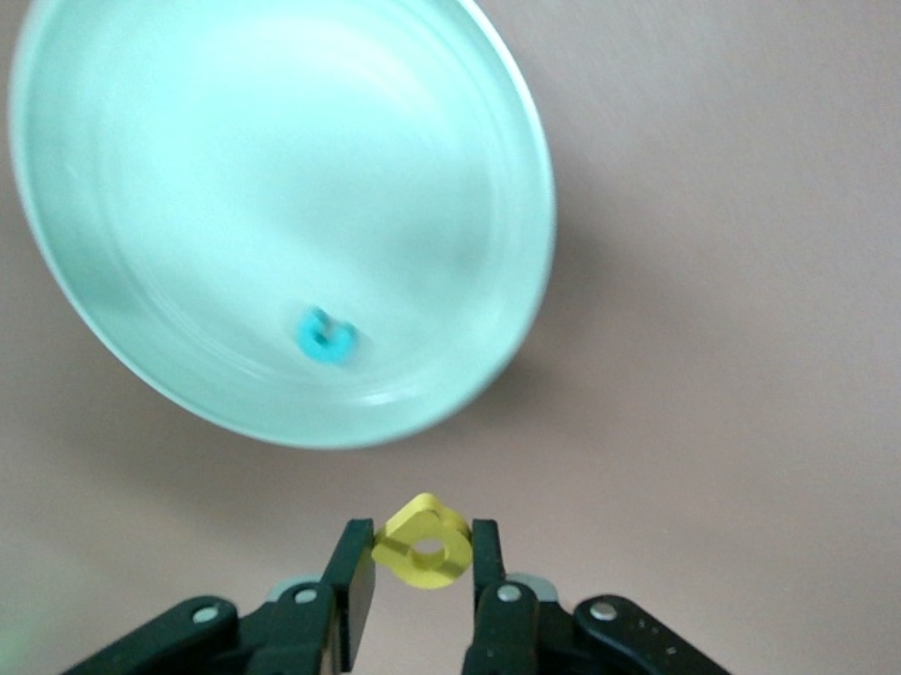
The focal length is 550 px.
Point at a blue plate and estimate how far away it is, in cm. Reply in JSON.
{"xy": [289, 197], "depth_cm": 21.9}
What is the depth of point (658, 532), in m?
0.281
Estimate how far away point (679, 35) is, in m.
0.187
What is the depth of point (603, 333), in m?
0.236
